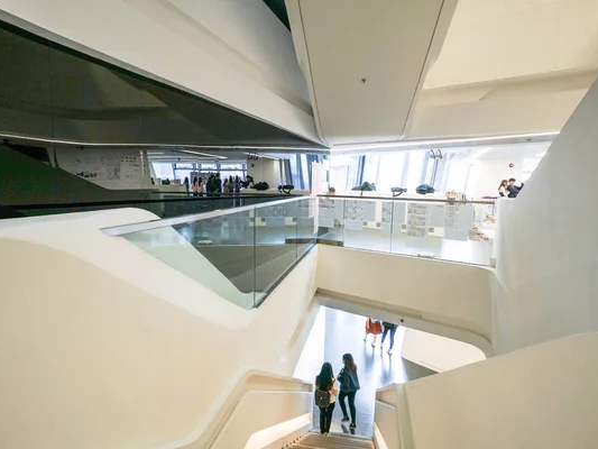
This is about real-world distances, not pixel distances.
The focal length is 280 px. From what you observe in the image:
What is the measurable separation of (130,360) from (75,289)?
0.49 meters

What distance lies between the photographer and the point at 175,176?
307 centimetres

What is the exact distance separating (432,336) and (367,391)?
242 cm

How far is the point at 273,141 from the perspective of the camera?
4.88m

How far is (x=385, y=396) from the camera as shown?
9.96 ft

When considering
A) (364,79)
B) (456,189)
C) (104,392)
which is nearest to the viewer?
(104,392)

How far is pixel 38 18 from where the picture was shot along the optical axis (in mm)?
1453

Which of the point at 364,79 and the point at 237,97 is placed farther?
the point at 364,79

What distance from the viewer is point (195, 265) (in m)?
2.06

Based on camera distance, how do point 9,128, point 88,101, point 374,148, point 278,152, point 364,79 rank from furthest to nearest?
point 374,148
point 278,152
point 364,79
point 88,101
point 9,128

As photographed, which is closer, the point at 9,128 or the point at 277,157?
the point at 9,128

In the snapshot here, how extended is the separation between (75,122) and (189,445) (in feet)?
7.31

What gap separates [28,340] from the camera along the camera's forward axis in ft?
3.09

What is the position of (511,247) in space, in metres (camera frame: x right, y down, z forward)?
(2.50, 0.27, 3.37)

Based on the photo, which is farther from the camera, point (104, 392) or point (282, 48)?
point (282, 48)

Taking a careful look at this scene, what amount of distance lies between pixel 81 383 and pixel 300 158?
5939 mm

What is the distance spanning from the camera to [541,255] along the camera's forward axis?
2.27 m

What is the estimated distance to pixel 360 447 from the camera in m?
4.11

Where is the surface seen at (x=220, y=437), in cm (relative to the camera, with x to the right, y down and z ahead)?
(-56, 151, 200)

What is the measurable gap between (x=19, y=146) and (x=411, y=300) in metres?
6.02

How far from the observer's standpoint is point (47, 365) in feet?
3.27

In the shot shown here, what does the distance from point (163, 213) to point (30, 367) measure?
1.52 m

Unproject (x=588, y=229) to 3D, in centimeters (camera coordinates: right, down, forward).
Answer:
(157, 3, 155)
